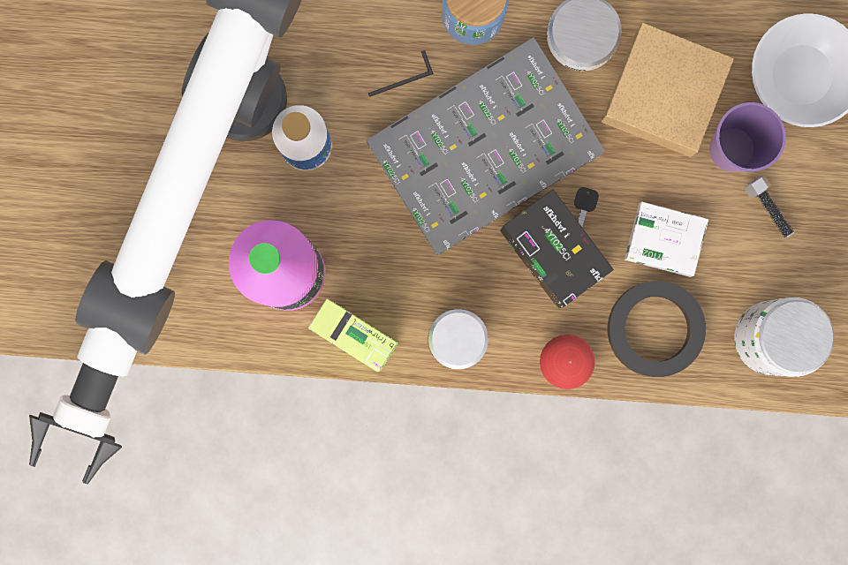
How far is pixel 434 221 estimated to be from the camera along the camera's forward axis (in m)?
1.945

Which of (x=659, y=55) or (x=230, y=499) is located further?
(x=230, y=499)

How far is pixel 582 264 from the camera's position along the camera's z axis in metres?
1.888

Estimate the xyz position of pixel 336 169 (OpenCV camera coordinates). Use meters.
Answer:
(-0.102, -0.133, 1.972)

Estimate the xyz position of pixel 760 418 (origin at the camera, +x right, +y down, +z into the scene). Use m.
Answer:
(0.575, 0.232, 2.869)

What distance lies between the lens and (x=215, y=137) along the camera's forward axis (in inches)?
69.79

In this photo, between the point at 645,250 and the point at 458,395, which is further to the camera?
the point at 458,395

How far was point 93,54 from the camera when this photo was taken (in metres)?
1.977

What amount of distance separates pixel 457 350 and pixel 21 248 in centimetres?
53.6

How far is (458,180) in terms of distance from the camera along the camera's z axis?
194.7 cm

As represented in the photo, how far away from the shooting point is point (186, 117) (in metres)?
1.764

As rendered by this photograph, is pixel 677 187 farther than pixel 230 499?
No

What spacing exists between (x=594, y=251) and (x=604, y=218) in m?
0.094

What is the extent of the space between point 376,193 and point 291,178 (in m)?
0.102

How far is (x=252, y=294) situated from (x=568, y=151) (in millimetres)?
444

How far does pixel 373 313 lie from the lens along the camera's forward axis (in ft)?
6.448

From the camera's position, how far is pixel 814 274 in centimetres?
197.0

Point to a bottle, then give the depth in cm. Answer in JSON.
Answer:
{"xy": [276, 266], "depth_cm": 165.6}

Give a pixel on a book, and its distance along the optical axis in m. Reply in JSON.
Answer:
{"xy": [485, 146], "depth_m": 1.949}
